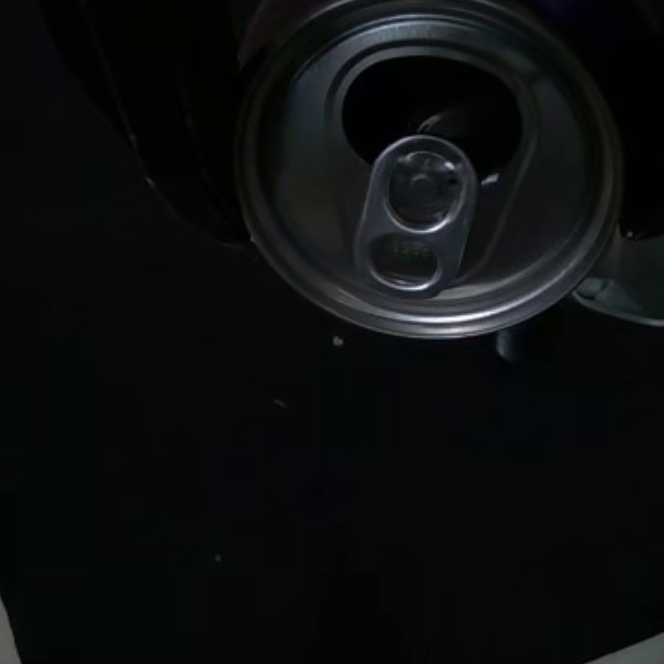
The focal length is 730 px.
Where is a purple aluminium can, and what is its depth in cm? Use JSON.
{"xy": [441, 61], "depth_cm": 7.9}
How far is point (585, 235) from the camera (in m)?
0.089
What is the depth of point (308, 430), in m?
0.608
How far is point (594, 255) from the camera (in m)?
0.090
